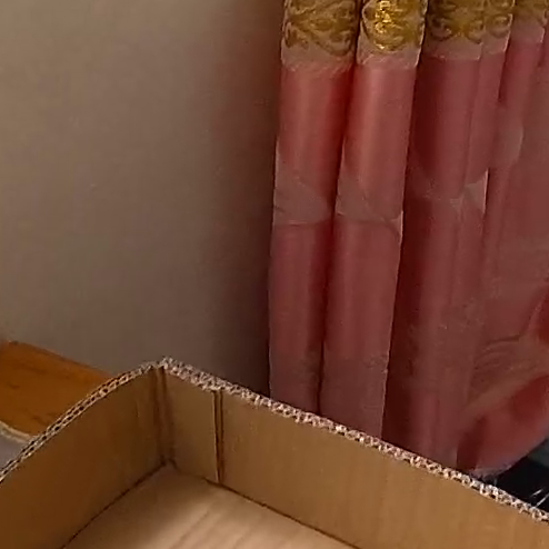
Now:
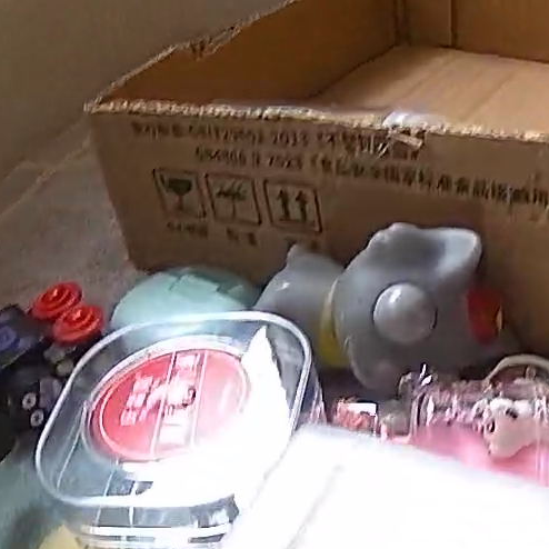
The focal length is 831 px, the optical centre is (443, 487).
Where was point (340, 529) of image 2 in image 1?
out of view
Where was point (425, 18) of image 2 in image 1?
[189, 446]
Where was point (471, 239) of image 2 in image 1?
out of view
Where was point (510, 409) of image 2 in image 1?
out of view
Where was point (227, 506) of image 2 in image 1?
out of view
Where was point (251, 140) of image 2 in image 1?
out of view
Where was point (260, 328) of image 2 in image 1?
out of view
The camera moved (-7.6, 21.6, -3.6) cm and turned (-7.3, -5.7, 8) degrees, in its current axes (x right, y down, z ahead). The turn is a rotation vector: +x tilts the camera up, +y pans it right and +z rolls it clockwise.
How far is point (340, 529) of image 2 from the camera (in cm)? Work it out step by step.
Match in image 1: out of view, so can't triangulate
Depth by eye ≈ 17.6 cm
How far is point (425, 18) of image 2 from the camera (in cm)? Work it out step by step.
Match in image 1: (189, 446)
Lens distortion: too large to triangulate
Depth by eye ≈ 42.3 cm
